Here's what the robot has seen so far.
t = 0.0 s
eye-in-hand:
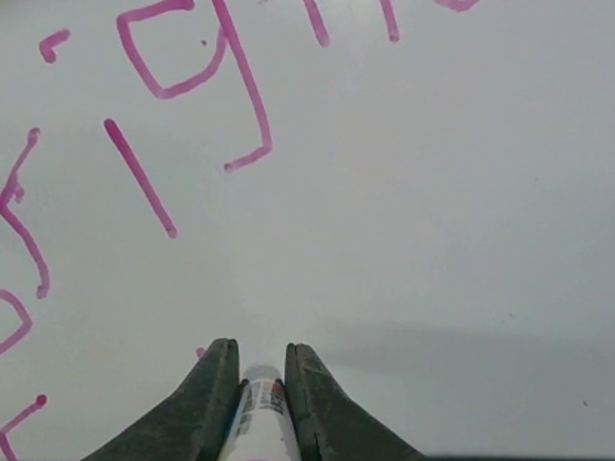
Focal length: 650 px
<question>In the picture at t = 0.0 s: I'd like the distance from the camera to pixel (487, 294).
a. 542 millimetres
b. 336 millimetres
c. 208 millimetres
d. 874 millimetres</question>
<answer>c.</answer>
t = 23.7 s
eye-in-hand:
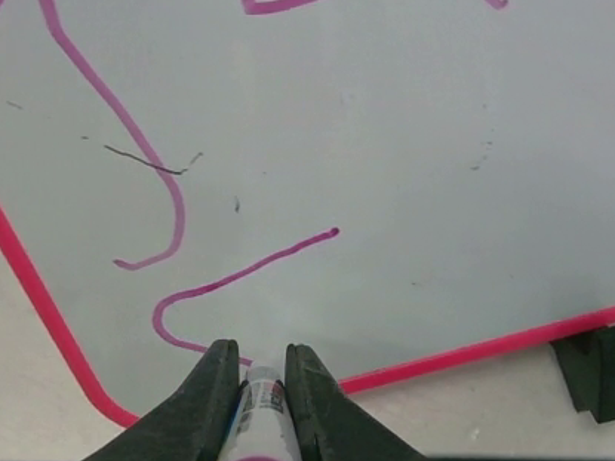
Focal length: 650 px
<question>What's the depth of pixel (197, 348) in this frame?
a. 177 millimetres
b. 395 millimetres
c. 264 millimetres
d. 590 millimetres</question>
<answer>a.</answer>
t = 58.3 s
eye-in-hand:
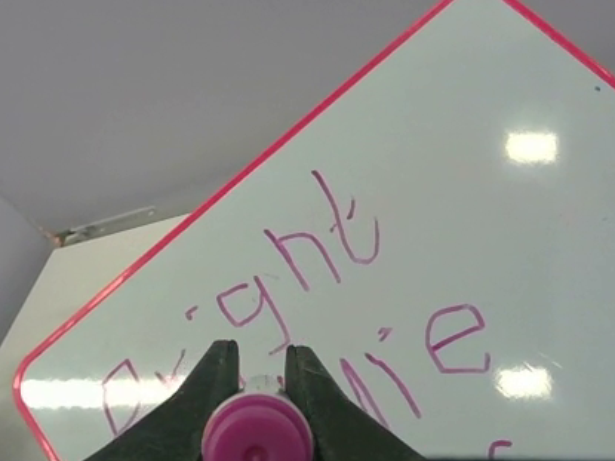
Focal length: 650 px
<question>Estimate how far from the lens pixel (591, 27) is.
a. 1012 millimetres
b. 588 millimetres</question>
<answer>b.</answer>
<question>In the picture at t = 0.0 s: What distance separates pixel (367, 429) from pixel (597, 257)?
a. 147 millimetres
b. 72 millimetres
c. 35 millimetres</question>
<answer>a.</answer>
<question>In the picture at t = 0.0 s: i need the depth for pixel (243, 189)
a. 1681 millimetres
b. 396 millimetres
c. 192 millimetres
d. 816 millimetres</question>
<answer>c.</answer>
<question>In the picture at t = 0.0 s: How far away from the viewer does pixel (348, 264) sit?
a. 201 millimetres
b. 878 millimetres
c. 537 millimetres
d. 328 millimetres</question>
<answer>a.</answer>
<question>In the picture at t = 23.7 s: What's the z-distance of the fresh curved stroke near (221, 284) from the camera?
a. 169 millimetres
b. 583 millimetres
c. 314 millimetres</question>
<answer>a.</answer>
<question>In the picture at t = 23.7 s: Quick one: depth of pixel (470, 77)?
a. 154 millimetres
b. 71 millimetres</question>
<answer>a.</answer>
